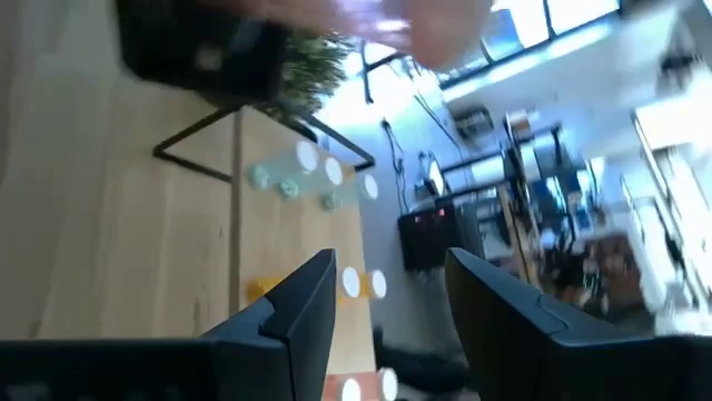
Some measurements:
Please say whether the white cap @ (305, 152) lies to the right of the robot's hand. No
